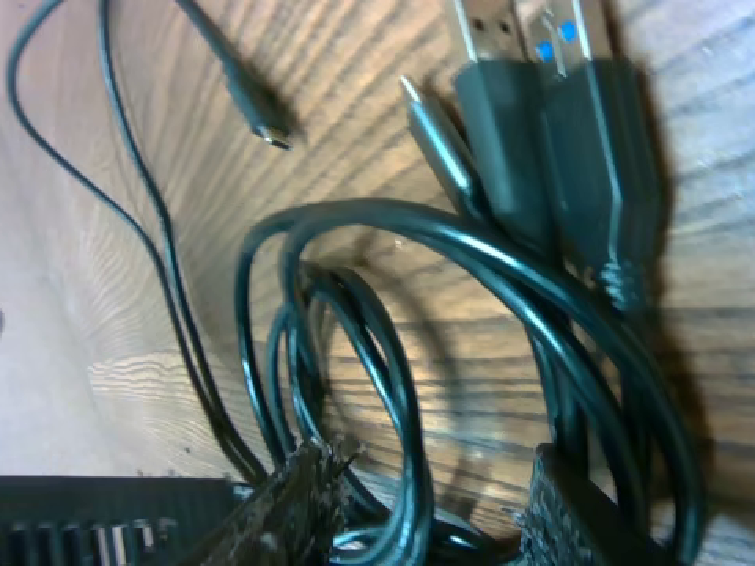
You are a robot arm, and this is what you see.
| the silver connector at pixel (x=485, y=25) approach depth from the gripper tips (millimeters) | 27 |
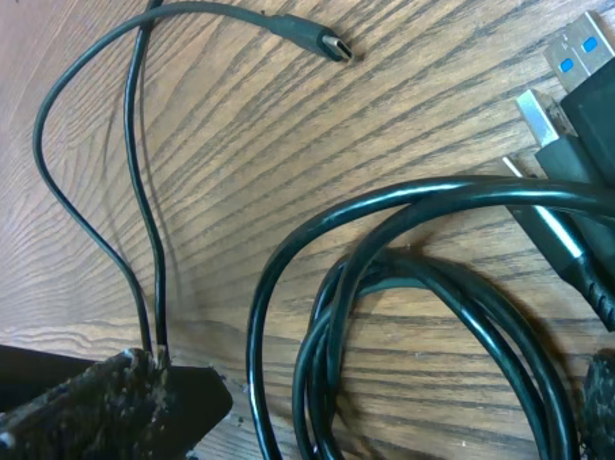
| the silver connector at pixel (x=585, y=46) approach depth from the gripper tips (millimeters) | 30 |
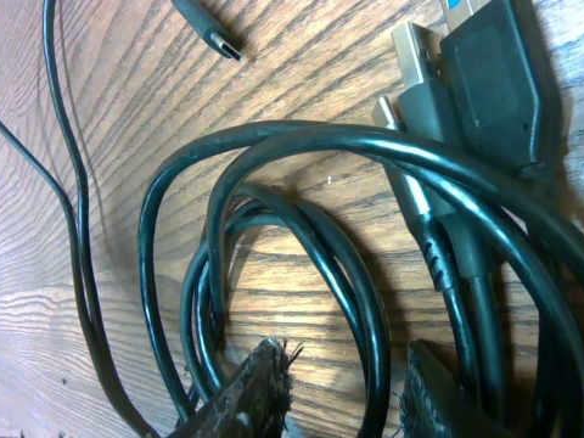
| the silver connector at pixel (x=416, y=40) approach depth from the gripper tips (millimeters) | 16 |
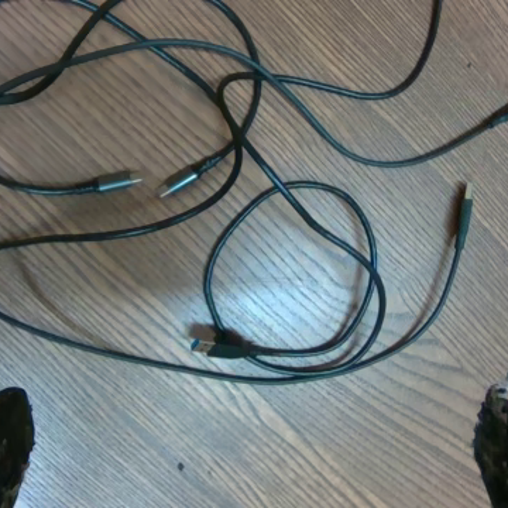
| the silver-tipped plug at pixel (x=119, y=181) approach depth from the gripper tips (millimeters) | 222 |
